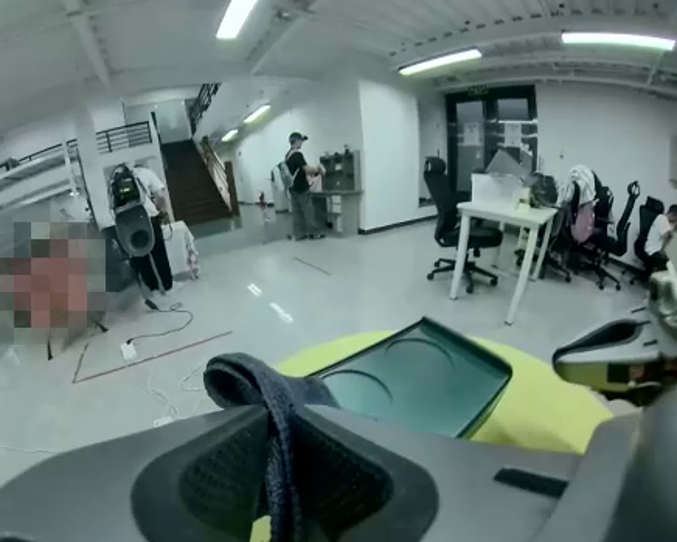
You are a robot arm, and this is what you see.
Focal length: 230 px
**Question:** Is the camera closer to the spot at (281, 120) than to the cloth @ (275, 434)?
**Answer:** no

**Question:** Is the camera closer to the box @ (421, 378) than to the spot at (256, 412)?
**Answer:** no

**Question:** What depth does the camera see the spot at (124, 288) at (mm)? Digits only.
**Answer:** 2194

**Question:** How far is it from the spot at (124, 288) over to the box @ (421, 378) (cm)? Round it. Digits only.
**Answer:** 337

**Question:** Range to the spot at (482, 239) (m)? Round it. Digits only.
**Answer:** 2.05

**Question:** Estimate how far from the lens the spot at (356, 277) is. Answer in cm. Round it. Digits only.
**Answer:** 245

